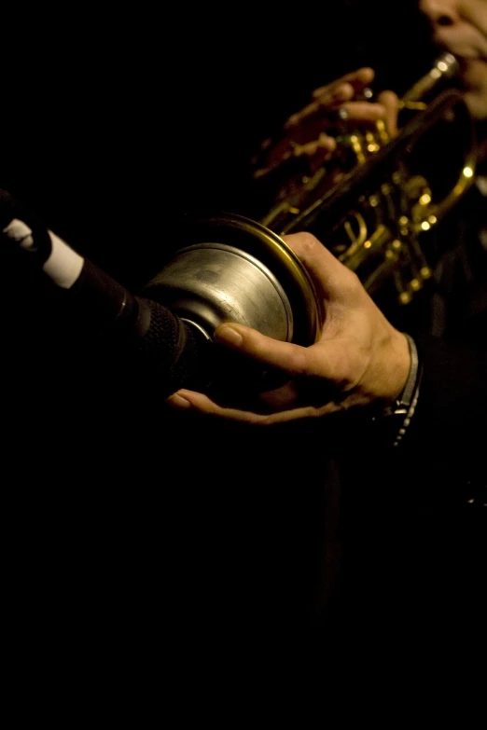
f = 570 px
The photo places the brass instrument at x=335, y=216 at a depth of 481 mm.
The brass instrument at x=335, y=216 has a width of 130 mm.
